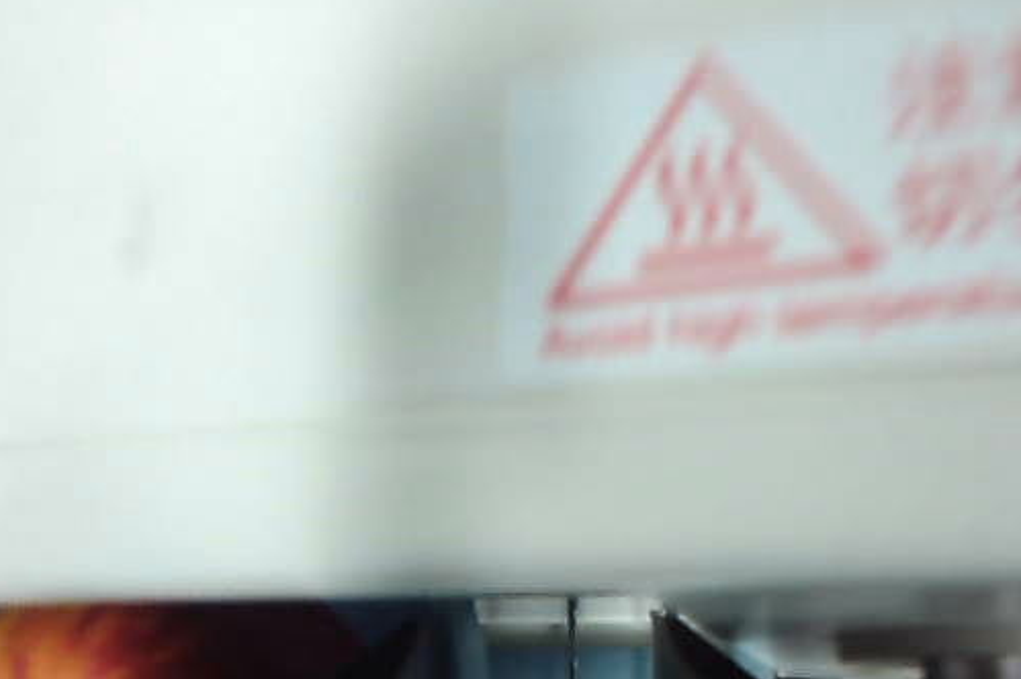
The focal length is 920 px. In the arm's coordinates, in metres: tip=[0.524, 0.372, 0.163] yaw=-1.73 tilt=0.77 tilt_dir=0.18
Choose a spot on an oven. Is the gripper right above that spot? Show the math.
Oven: pixel (187, 283)
Spot straight below the gripper: (547, 641)
Error right in the image: about -0.009 m
Error up in the image: about 0.019 m
Image right, in the arm's axes = (cos(yaw), sin(yaw)) = (cos(-1.73), sin(-1.73)) = (-0.159, -0.987)
Image up, in the arm's axes = (-sin(yaw), cos(yaw)) = (0.987, -0.159)
Move = error right * image right + error up * image up = -0.009 * (-0.159, -0.987) + 0.019 * (0.987, -0.159) = (0.020, 0.006) m
Target = tip + move = (0.524, 0.372) + (0.020, 0.006) = (0.544, 0.378) m
Distance to move = sqrt(0.020^2 + 0.006^2) = 0.021 m
Lined up (within 0.02 m)? 0.021 >= 0.02, so no
